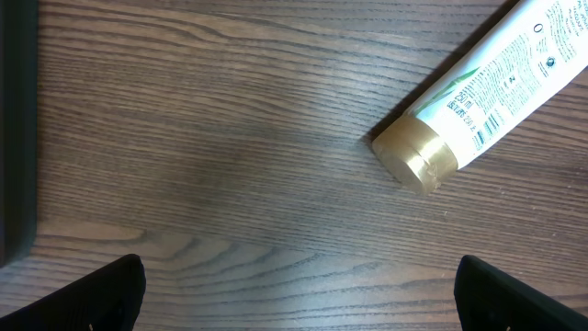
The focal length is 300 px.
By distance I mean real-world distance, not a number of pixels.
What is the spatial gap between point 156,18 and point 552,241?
1.099 ft

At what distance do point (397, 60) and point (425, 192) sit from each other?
3.69 inches

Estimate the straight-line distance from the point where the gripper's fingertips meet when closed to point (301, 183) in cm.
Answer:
13.0

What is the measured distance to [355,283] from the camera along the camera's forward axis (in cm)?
23.5

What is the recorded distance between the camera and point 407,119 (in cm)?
17.7

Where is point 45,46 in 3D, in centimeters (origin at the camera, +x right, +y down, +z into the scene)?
(-18.0, -8.6, 21.2)

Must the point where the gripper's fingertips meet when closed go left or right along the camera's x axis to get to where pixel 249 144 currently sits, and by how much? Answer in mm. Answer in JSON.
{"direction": "left", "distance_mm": 33}

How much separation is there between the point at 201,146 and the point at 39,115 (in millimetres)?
124

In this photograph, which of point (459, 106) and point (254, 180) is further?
point (254, 180)

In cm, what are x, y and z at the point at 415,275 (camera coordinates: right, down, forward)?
(9.4, 8.5, 23.3)

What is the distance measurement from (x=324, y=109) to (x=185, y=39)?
4.33 inches

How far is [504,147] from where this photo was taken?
215 millimetres

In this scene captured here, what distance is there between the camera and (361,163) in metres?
0.219

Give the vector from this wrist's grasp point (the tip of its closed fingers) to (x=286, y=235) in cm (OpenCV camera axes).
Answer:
(-0.6, 2.0, 13.5)

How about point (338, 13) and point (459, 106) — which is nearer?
point (459, 106)

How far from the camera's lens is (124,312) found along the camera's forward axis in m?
0.088

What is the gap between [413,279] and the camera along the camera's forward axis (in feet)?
0.766

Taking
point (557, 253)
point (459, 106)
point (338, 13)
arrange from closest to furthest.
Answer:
point (459, 106) → point (338, 13) → point (557, 253)

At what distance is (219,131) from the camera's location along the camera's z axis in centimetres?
21.8

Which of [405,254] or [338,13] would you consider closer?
[338,13]

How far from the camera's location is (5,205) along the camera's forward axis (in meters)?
0.206

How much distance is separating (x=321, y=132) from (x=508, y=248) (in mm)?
170

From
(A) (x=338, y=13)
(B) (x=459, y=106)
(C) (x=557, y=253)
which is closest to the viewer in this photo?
(B) (x=459, y=106)

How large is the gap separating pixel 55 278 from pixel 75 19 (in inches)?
7.98

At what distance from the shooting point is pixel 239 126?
0.217m

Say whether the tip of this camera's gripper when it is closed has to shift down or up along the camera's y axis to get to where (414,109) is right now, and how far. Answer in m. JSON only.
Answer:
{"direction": "up", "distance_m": 0.068}

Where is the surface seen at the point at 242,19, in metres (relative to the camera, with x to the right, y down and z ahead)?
(-0.037, -0.101, 0.205)
